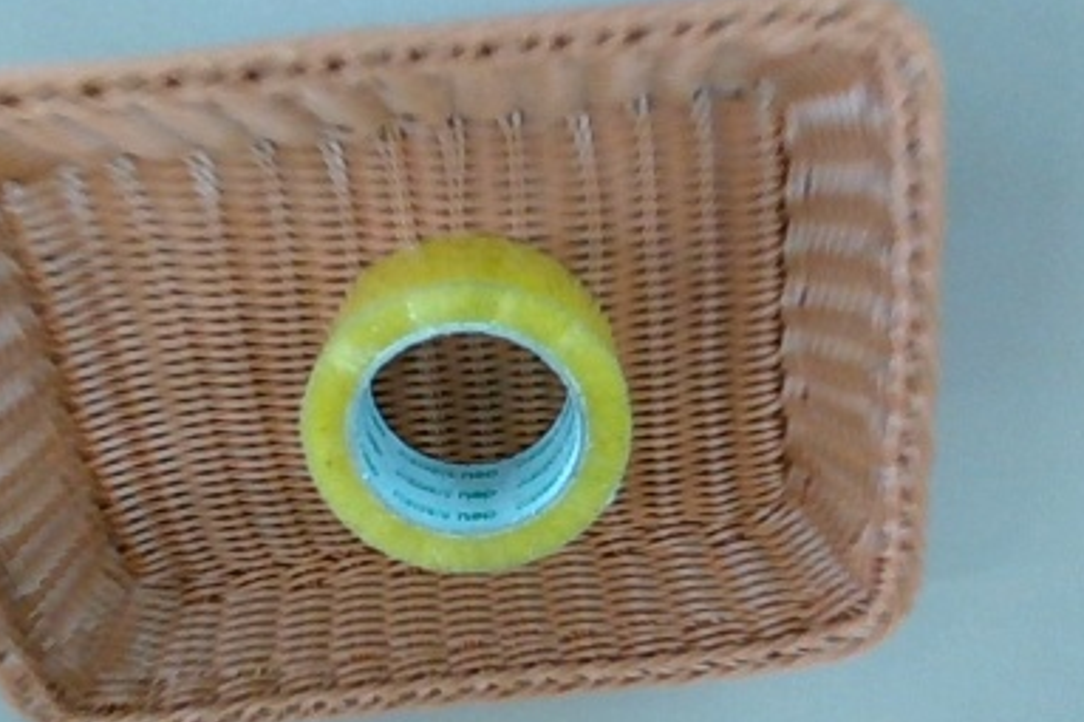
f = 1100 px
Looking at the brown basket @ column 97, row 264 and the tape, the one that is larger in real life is the brown basket.
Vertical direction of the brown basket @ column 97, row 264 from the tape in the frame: up
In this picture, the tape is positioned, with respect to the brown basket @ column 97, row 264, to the right.
